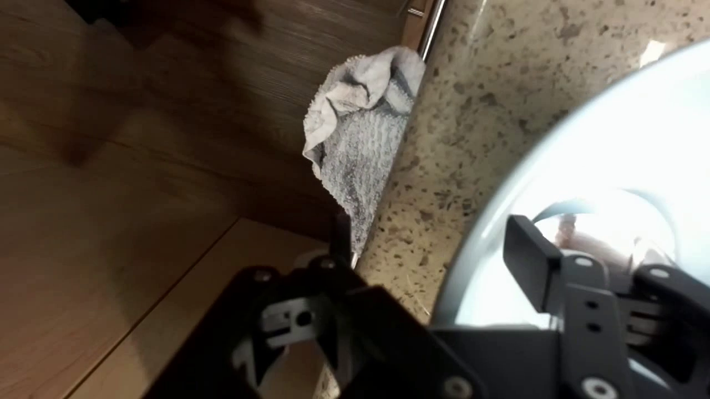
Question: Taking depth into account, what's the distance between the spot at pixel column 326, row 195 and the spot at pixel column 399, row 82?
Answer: 81.8 cm

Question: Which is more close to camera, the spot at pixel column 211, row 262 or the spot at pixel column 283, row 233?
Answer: The spot at pixel column 211, row 262

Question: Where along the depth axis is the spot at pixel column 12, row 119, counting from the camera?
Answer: 97.5 cm

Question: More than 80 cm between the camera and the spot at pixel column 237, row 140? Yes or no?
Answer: Yes

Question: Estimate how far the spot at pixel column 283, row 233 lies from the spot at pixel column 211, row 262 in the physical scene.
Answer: 28.1 cm

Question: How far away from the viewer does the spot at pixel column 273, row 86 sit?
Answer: 98.7 cm

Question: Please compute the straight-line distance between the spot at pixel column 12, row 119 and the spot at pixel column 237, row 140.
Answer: 53.2 cm

